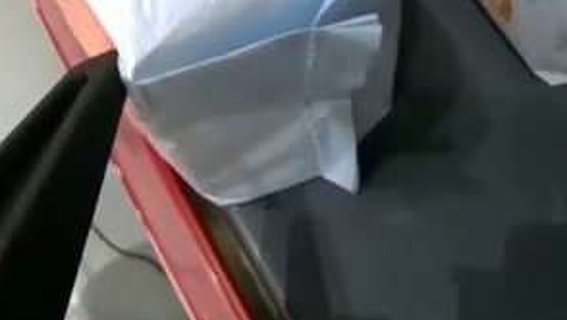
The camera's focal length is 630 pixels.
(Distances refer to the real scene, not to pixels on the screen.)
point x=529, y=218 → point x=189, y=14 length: 139 millimeters
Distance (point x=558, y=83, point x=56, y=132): 179 millimeters
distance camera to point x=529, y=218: 209 millimeters
